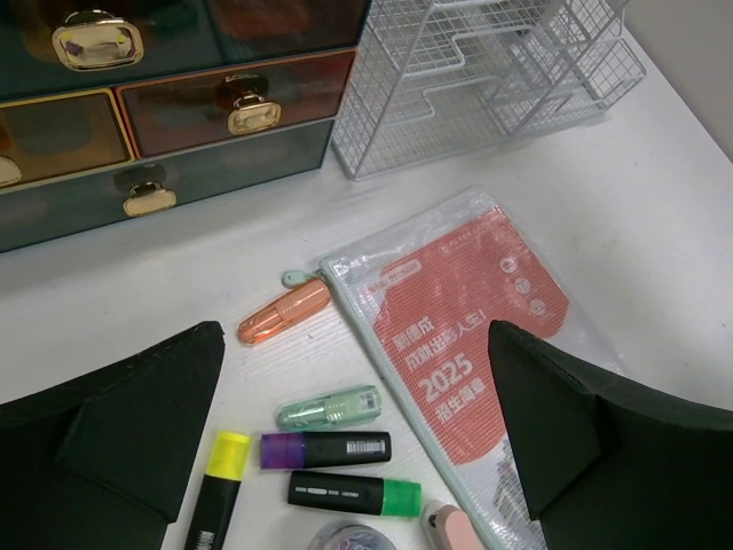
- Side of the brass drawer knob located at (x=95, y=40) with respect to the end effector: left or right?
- left
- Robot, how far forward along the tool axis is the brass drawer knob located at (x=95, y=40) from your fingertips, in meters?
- ~0.143 m
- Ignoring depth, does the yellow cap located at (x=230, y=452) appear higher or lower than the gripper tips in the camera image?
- lower
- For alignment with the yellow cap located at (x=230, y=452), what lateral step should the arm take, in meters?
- left 0.097 m
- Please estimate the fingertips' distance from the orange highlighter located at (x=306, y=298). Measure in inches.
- ~9.7 in
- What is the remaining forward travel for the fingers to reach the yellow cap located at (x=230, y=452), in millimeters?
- ~28 mm
